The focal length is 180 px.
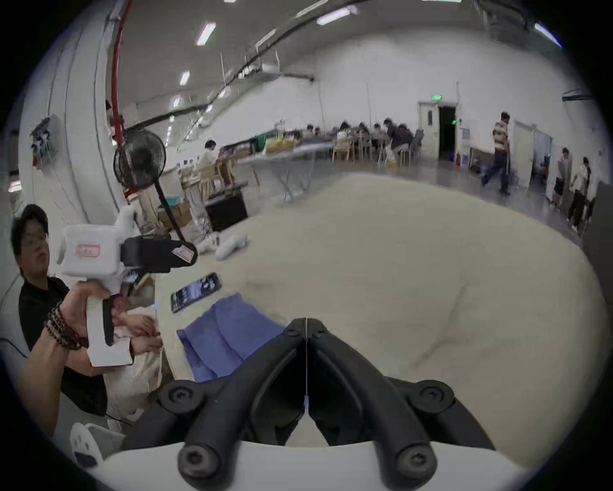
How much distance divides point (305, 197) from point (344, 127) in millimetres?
4927

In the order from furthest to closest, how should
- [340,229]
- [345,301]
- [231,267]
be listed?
[340,229]
[231,267]
[345,301]

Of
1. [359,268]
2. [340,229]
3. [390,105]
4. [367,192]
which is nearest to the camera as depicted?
[359,268]

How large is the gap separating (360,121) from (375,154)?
2.907 m

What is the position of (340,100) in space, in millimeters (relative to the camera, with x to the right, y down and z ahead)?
(1485, -6271, 6106)

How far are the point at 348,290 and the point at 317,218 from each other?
39.1 cm

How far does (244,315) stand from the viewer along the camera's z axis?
0.322 meters

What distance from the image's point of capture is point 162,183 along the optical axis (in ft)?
9.592

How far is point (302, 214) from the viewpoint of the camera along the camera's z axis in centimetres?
78.0

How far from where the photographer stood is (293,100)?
7.486m

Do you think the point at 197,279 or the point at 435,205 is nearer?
the point at 197,279

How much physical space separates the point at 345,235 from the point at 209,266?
0.463m

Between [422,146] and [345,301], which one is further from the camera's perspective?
[422,146]

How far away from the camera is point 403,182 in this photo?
103.1cm

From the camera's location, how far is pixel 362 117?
19.802ft

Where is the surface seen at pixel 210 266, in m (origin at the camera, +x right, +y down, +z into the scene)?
(-0.317, 0.067, 0.547)

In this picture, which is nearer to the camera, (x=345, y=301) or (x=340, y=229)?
(x=345, y=301)

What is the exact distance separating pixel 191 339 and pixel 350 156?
19.138 ft

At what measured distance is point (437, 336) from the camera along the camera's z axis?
25.5 cm

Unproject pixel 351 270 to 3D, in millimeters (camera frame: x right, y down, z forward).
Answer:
(114, 63, 445)

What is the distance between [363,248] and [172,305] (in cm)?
57.8

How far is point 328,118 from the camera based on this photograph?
7.016 meters

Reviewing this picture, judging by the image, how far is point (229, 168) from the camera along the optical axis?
3.188 metres
